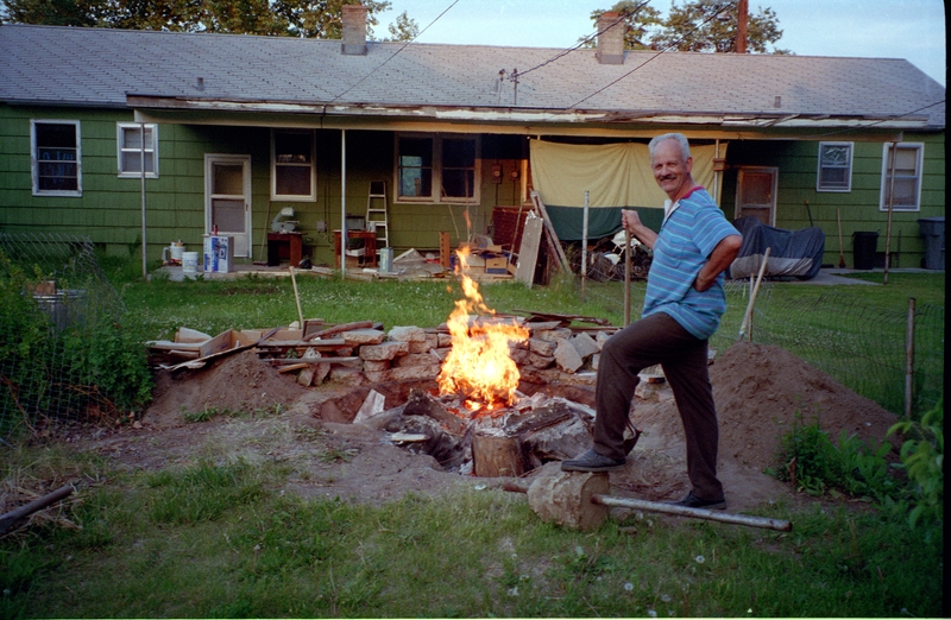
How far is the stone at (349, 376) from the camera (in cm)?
745.3
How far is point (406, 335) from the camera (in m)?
7.801
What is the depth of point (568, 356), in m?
7.602
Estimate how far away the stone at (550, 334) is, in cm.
802.3
